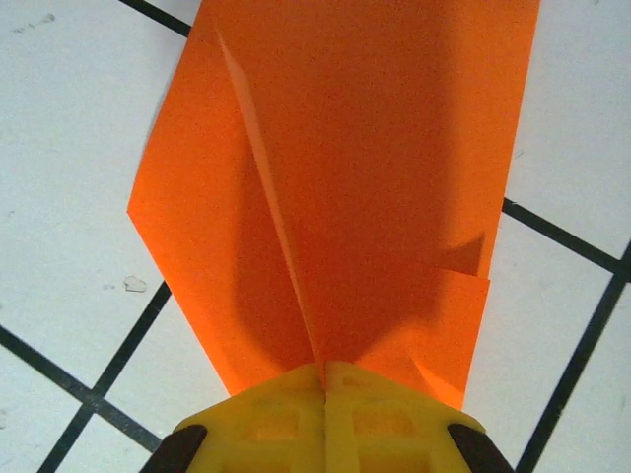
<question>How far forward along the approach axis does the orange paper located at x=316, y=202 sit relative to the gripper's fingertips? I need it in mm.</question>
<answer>29</answer>
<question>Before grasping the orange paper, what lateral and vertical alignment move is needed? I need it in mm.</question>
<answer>left 2 and up 35</answer>
